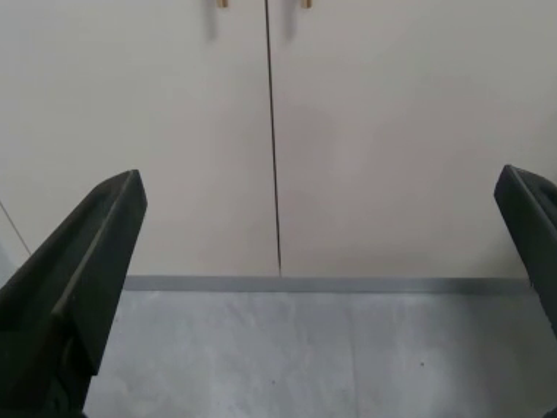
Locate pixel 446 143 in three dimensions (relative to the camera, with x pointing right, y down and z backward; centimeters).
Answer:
(22.1, -8.5, -62.0)

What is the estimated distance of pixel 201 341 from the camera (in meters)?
0.879

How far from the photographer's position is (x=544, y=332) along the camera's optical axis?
85.2cm

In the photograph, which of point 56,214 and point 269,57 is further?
point 56,214

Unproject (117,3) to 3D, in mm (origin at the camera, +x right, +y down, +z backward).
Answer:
(-171, -218, -505)

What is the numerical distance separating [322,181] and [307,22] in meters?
0.232

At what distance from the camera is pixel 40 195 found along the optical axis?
70.1 cm

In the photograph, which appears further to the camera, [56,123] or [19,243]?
[19,243]

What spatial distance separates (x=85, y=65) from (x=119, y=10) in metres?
0.084

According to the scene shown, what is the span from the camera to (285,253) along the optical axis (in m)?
0.787

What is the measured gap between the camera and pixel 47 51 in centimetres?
54.6

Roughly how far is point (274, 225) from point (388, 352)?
0.323 meters

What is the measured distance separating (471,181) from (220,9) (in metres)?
0.409

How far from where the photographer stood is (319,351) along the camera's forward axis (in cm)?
85.4

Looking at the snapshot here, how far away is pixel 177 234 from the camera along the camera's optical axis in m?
0.758

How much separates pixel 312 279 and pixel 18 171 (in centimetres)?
52.7

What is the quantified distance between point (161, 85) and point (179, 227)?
0.817ft

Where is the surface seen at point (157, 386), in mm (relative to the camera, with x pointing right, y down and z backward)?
(-206, 303, -816)

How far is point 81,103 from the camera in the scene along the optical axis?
0.591 meters

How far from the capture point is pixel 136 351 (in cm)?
86.5

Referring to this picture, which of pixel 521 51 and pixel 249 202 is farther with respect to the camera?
pixel 249 202
